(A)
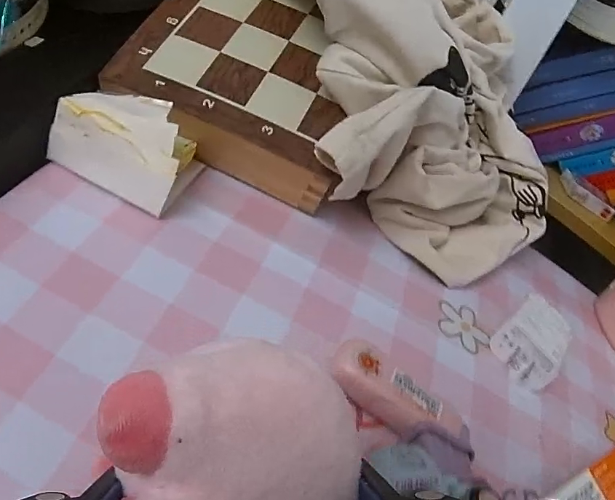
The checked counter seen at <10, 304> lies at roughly twenty centimetres from the camera.
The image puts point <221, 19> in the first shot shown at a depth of thirty-one centimetres.
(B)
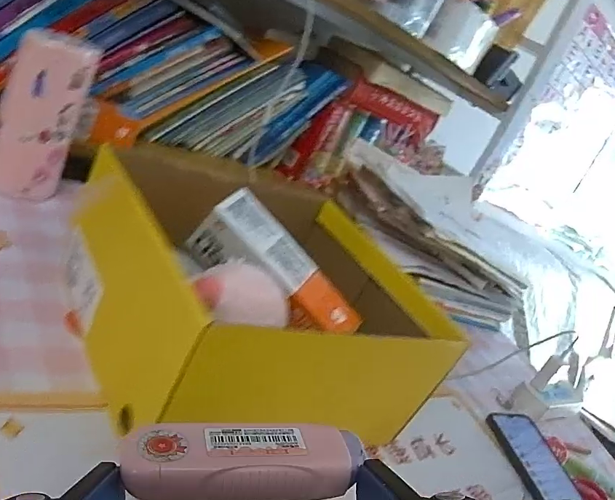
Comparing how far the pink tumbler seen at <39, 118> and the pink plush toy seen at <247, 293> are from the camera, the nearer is the pink plush toy.
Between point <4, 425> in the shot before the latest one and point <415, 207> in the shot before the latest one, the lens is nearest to point <4, 425> in the shot before the latest one.
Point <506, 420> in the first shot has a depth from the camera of twenty-seven centimetres.
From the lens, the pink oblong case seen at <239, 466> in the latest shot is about thirteen centimetres away.
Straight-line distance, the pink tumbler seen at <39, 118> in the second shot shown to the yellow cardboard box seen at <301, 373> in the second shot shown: thirty-five centimetres.
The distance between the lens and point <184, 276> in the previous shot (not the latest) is twenty-five centimetres.
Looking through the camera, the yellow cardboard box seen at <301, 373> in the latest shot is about thirty centimetres away.
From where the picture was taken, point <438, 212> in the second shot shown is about eighty-one centimetres away.
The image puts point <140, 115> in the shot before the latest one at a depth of twenty-six centimetres.
